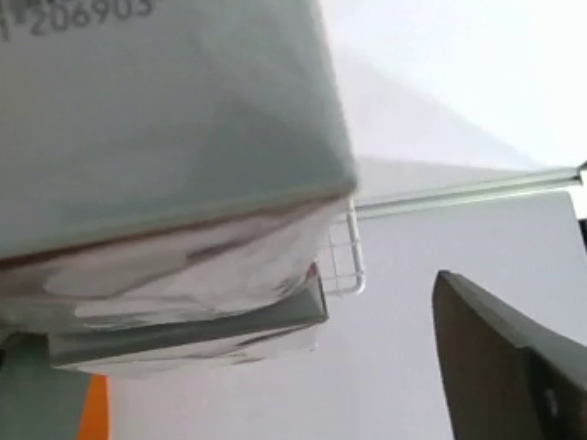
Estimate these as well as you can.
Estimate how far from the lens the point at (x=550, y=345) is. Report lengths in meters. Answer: 0.10m
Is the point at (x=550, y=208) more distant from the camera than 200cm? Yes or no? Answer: no
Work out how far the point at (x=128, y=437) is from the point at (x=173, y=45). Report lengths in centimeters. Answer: 107cm
